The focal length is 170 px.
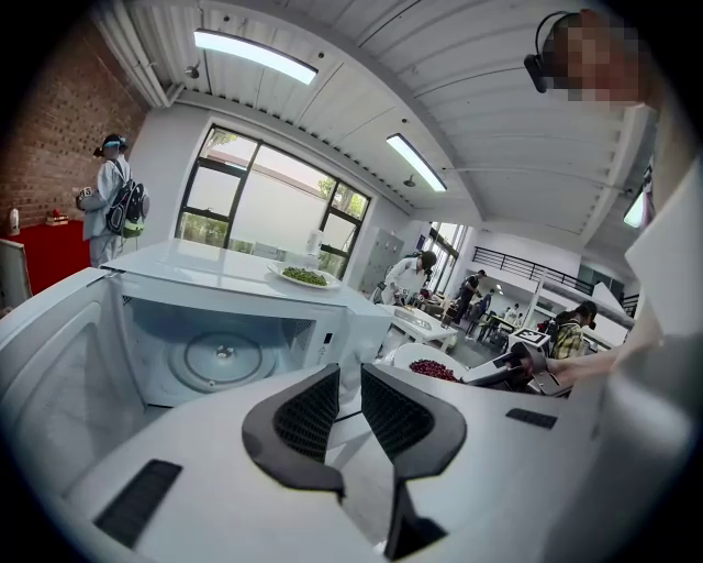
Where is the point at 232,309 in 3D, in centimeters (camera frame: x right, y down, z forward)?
(-15.3, 3.2, 18.5)

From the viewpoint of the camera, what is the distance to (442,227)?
15.920ft

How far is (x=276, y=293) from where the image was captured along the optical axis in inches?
9.07

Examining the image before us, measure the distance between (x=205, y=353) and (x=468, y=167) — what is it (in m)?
2.919

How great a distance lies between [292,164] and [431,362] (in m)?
3.662

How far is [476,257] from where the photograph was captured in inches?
230.22

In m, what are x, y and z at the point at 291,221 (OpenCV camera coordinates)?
(-1.186, -1.245, 3.069)

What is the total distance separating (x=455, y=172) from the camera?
1.799 m

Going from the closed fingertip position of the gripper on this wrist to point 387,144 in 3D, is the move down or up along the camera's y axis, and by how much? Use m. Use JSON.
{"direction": "up", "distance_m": 2.199}

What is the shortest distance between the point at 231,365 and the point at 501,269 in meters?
7.585

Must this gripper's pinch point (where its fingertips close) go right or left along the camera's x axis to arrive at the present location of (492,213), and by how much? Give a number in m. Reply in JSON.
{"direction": "right", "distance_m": 2.746}

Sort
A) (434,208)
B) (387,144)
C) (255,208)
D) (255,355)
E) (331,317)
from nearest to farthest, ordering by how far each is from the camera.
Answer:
(331,317) → (255,355) → (387,144) → (255,208) → (434,208)

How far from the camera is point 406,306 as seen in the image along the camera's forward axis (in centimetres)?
194.3

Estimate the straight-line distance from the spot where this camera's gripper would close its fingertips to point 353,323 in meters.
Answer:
0.159

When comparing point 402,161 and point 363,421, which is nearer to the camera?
point 363,421

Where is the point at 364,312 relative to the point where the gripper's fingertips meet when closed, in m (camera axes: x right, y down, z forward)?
(0.014, -0.004, 0.176)

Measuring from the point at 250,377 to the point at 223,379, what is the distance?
0.180 feet

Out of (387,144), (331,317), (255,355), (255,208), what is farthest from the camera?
(255,208)

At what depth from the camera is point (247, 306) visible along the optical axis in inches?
7.74

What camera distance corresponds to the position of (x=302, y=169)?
2.810 metres

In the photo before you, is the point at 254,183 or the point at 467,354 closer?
the point at 254,183

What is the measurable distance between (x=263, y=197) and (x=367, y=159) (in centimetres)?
205.0

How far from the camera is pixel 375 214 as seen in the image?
367.3 cm

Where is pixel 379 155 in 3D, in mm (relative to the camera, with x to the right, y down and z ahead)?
(482, -2223, 2425)

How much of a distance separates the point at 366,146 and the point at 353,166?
2.091 ft

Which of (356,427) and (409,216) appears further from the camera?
(409,216)

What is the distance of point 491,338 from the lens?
4.117 metres
